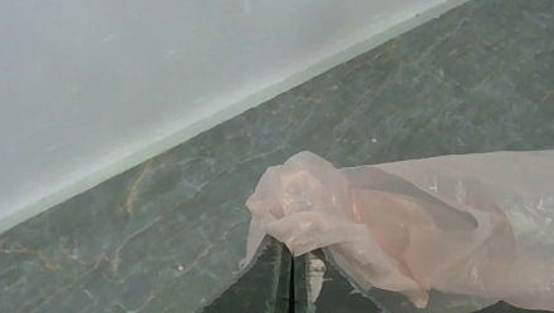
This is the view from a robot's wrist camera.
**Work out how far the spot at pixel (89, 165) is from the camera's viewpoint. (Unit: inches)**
25.7 inches.

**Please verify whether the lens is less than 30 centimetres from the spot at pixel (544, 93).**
No.

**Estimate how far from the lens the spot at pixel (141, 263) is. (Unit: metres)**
0.578 metres.

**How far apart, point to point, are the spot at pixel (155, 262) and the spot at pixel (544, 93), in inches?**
18.7 inches.

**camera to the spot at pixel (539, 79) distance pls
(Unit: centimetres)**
62.4 centimetres.

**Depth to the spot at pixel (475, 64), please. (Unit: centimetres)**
65.3 centimetres.

